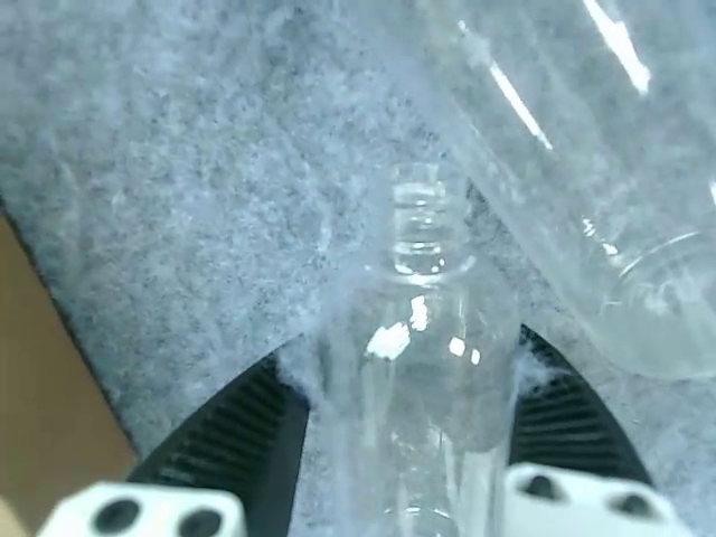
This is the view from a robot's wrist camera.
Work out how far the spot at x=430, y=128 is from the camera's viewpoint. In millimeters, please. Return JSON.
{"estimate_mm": 115}
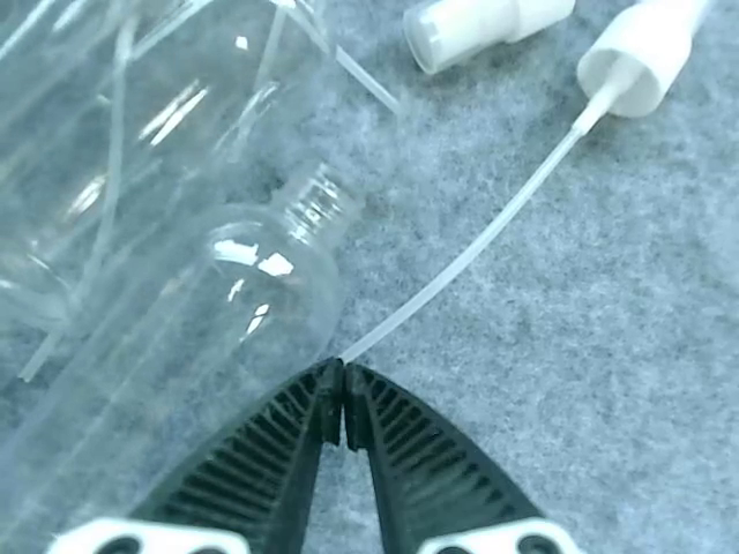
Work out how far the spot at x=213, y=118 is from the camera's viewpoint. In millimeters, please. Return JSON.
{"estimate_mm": 142}
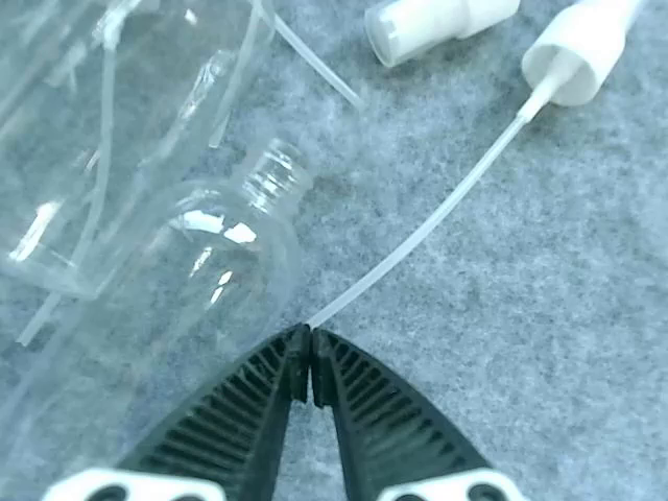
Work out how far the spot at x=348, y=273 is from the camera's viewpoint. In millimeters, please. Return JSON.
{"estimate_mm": 136}
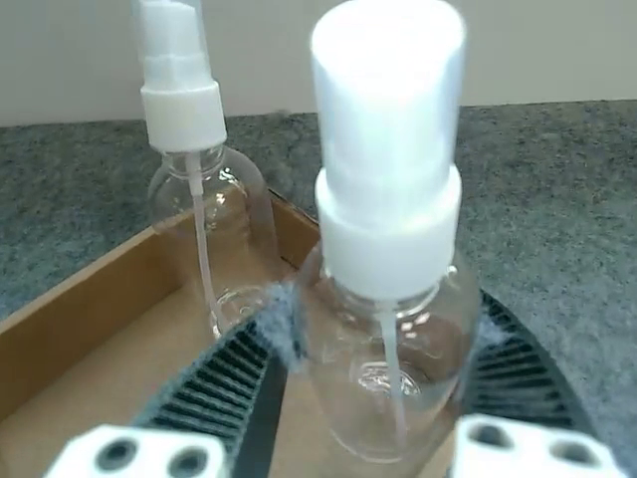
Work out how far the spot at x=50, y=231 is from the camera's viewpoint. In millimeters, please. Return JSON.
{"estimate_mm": 281}
